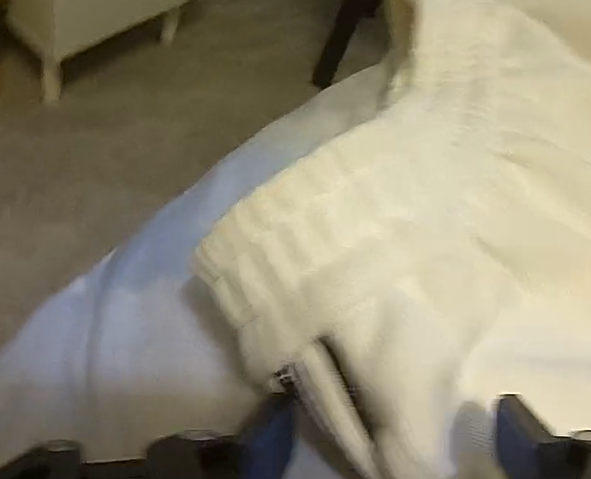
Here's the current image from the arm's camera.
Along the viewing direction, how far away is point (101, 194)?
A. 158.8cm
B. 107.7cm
B. 107.7cm

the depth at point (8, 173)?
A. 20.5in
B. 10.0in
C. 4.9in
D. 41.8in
D. 41.8in

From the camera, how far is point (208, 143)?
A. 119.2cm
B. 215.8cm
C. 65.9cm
A. 119.2cm

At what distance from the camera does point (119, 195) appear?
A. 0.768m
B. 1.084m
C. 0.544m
B. 1.084m

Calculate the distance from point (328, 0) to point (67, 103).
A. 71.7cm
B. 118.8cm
A. 71.7cm

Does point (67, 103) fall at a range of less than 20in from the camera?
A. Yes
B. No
B. No

